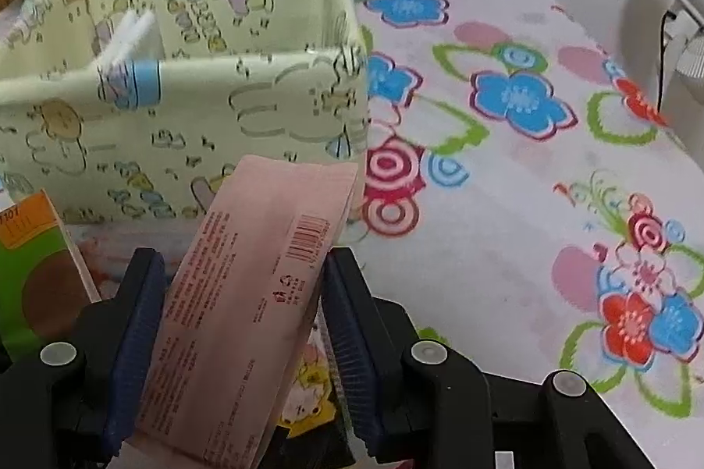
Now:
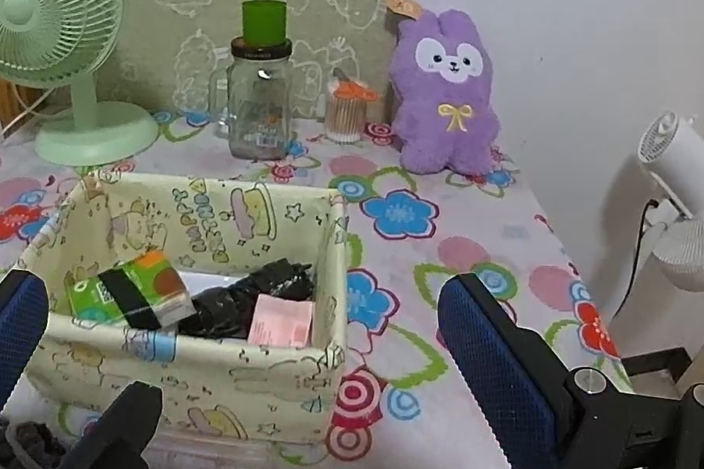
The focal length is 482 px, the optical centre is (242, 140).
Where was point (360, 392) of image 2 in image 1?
[395, 163]
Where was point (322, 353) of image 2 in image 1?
[338, 52]
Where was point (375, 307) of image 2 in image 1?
[397, 81]
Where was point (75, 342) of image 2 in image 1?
[45, 105]
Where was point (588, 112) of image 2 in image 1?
out of view
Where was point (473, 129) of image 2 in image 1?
out of view
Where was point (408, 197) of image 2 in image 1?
out of view
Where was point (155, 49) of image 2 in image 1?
out of view
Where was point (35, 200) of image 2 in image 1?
hidden
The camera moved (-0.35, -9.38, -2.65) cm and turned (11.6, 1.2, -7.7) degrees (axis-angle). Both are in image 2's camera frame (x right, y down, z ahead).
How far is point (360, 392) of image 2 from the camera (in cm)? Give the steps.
In image 1: (395, 163)
Lens distortion: too large to triangulate
Depth by eye ≈ 29.0 cm
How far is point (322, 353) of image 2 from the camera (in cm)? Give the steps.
In image 1: (338, 52)
Lens distortion: too large to triangulate
Depth by eye ≈ 21.2 cm
